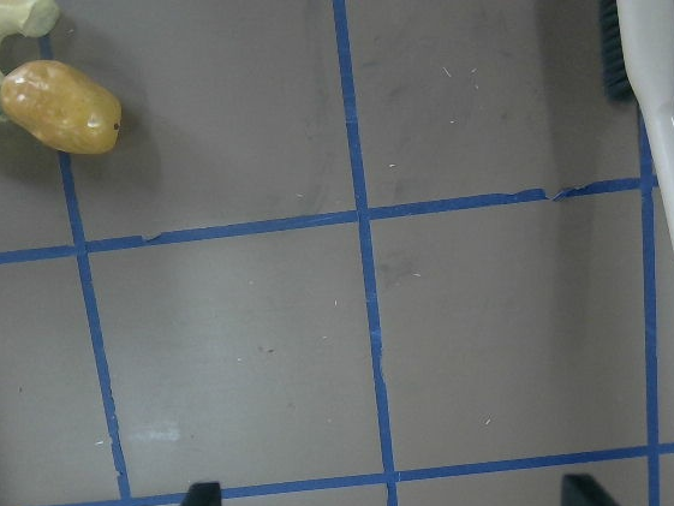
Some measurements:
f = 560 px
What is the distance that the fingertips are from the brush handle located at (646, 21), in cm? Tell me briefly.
Measured from the fingertips, the brush handle located at (646, 21) is 39.5 cm away.

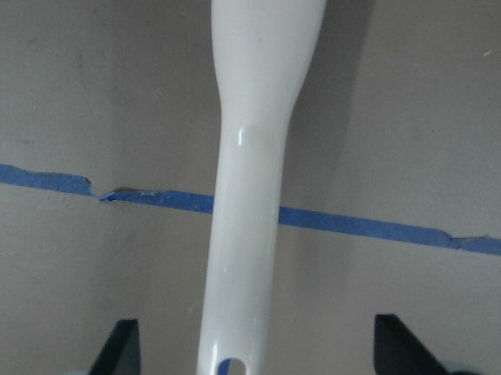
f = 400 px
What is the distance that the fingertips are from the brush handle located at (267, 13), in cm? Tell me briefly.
Measured from the fingertips, the brush handle located at (267, 13) is 11.6 cm away.

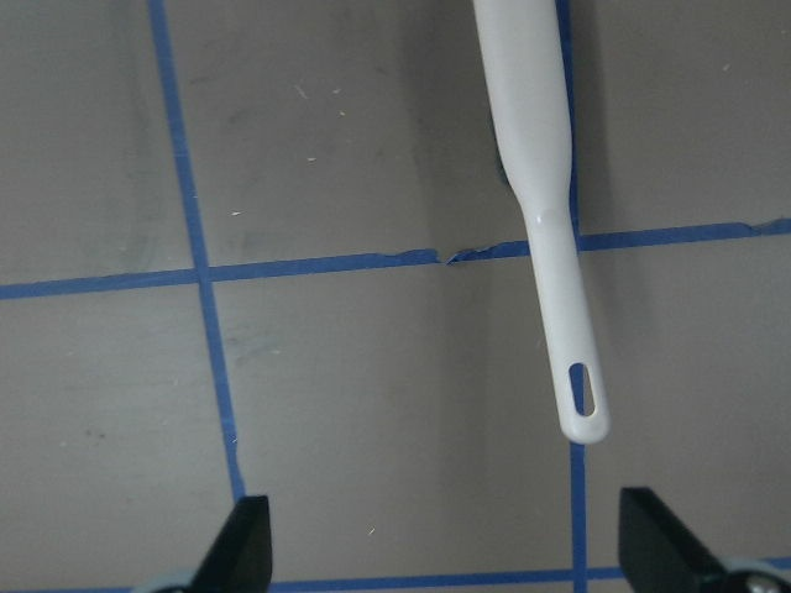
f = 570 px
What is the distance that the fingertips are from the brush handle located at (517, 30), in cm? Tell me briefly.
Measured from the fingertips, the brush handle located at (517, 30) is 23.3 cm away.

